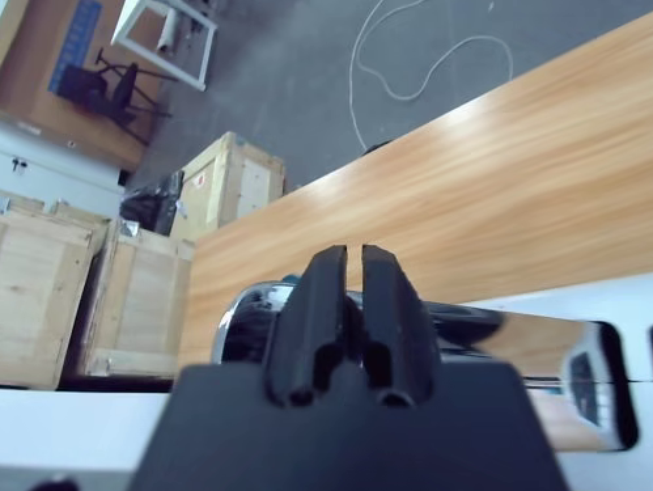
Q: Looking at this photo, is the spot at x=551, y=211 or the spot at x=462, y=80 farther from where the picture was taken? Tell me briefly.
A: Looks like the spot at x=462, y=80.
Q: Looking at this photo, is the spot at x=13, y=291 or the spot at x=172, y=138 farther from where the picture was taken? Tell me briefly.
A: Looks like the spot at x=172, y=138.
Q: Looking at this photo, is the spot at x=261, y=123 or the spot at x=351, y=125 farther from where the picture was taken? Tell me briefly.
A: Looks like the spot at x=261, y=123.
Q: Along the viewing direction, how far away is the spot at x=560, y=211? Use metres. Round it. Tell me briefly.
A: That's 0.4 m.
